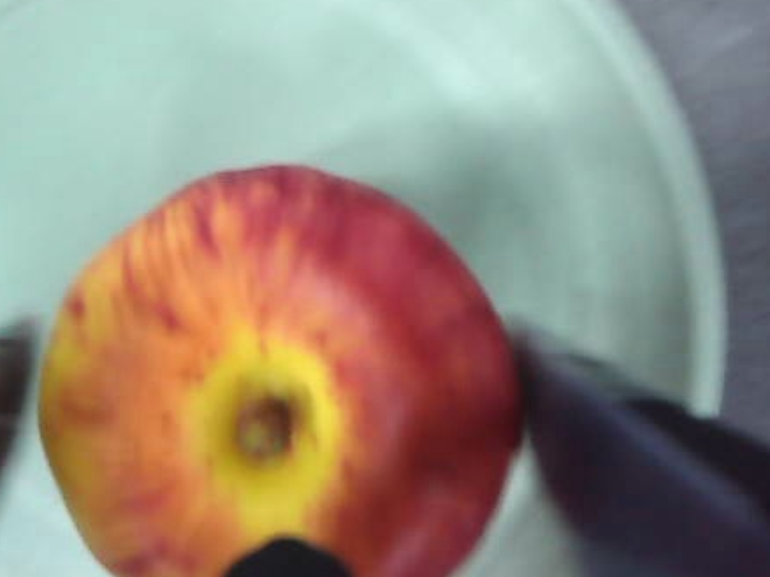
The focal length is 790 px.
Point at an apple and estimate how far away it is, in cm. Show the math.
Pixel: (278, 361)
Edges: (41, 386), (517, 386)
Apparent span = 517 − 41 = 476 px
Physical span ≈ 6.7 cm
Depth = focal length × physical span / apparent span = 790 × 6.7 / 476 = 11.1 cm
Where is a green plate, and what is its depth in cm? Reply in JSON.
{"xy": [116, 4], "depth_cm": 19.2}
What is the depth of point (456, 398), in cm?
10.4
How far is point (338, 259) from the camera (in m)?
0.107
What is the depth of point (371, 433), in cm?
10.2
